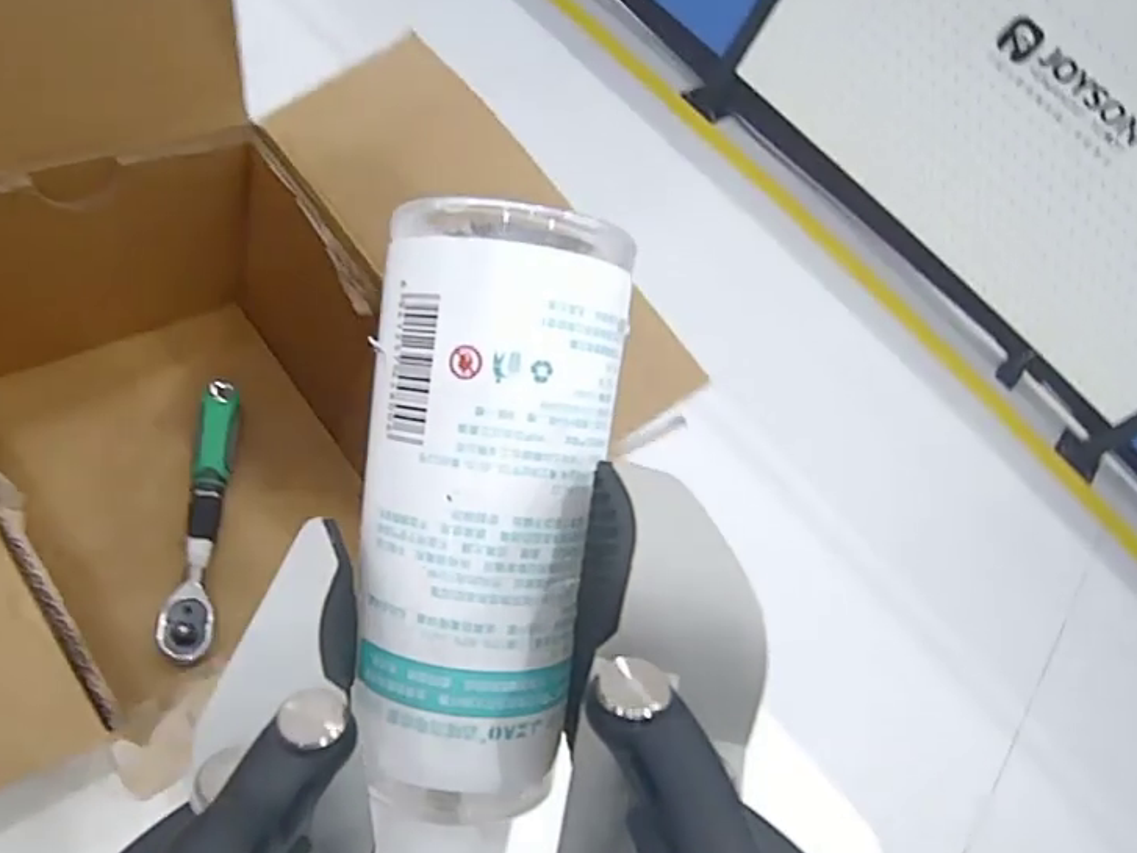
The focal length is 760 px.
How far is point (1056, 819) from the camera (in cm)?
145.9
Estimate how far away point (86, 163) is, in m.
0.417
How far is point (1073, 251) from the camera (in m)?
1.895
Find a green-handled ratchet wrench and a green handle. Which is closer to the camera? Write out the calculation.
Green-handled ratchet wrench: at (186, 614), depth ≈ 45.0 cm
Green handle: at (222, 403), depth ≈ 51.0 cm
Compare the depths: 45.0 < 51.0
Closer: green-handled ratchet wrench
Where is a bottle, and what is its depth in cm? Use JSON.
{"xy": [499, 338], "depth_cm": 11.8}
